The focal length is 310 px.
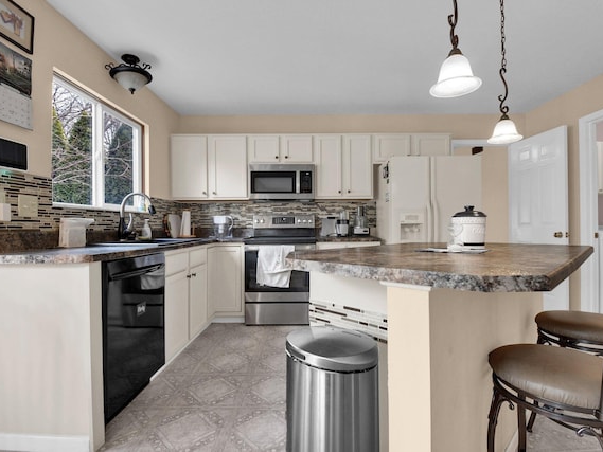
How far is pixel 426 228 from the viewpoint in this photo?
325cm

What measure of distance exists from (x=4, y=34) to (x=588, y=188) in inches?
184

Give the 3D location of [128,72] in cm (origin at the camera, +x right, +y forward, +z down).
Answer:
(-134, 248, -120)

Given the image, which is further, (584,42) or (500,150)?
(500,150)

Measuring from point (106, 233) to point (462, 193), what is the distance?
132 inches

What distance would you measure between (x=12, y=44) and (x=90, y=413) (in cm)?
196

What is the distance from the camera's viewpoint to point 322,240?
3.38 metres

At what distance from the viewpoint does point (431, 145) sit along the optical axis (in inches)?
144

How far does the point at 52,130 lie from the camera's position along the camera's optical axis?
2.07m

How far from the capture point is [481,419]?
1.13m

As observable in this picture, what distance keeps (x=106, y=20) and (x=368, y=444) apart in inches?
111

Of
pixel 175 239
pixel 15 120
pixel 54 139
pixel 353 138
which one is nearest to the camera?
pixel 15 120

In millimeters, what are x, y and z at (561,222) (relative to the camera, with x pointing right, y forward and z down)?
(2674, 3160, -33)

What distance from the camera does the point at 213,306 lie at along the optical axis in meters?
3.33

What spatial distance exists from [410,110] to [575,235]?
2235 millimetres

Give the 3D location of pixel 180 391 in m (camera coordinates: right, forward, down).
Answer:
(-0.76, 1.99, 1.04)

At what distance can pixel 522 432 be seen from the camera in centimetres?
130

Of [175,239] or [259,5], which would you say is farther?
[175,239]

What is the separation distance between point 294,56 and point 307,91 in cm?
68

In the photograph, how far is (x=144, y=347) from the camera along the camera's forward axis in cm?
193

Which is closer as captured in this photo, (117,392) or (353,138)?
(117,392)

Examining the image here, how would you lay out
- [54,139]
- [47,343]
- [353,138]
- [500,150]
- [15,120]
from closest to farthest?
[47,343], [15,120], [54,139], [353,138], [500,150]

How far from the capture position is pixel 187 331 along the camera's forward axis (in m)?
2.62
